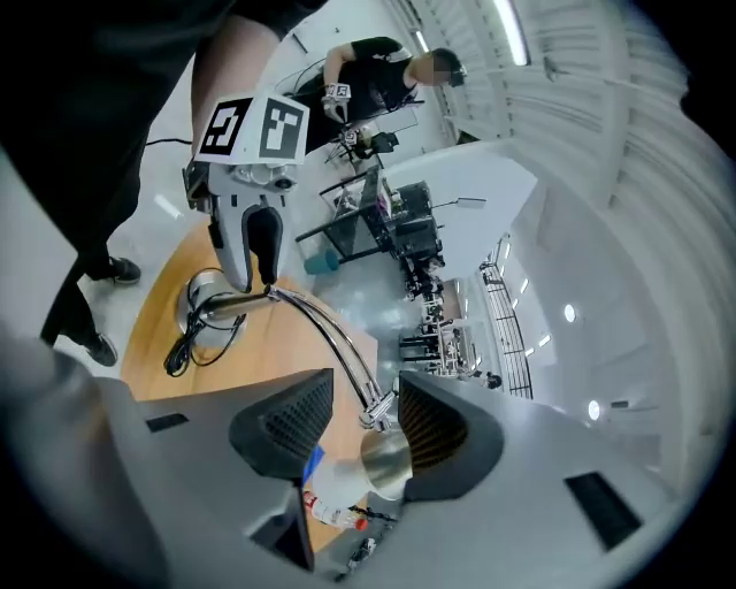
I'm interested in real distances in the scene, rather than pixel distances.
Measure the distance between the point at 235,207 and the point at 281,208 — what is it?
0.066 meters

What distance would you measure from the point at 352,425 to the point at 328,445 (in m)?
0.176

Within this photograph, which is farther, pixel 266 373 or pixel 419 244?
pixel 419 244

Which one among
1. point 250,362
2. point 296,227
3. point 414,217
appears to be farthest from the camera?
point 414,217

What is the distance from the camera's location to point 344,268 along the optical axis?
2212 mm

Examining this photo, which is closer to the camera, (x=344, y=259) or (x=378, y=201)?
(x=378, y=201)

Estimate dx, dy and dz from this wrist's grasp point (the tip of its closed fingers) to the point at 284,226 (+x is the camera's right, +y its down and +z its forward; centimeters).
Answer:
(-10.0, -13.7, 9.7)

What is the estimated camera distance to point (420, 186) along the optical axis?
2405 millimetres

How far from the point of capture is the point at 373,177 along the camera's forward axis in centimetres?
164.0

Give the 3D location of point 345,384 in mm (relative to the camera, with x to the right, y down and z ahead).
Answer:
(-92, 400, 683)

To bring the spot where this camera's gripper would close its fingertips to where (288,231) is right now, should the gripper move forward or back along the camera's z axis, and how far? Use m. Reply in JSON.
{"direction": "forward", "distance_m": 0.106}

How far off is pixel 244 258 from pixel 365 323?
88.55 inches

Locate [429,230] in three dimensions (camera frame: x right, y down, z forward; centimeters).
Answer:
(123.2, -119.3, 322.0)

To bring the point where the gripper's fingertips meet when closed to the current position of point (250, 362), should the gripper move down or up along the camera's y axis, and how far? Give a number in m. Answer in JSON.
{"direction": "down", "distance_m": 0.123}

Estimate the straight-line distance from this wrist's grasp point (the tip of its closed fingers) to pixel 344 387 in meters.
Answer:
0.671

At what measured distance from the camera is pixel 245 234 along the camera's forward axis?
0.152 meters

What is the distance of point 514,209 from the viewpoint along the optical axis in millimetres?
2574

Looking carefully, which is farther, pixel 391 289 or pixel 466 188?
pixel 391 289

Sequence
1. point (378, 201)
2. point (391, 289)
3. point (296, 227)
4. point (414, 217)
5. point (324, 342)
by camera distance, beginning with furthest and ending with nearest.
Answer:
point (391, 289), point (414, 217), point (296, 227), point (378, 201), point (324, 342)

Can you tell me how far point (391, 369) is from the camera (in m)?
2.697

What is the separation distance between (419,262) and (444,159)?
2.658 m

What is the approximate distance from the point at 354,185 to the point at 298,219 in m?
1.124

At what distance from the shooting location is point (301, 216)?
171.7 cm

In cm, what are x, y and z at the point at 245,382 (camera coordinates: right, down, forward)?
(-29.1, 21.9, 33.6)

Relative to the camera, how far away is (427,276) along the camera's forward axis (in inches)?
171.71

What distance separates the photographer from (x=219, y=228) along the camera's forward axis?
131 mm

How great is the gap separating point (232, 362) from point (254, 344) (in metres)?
0.072
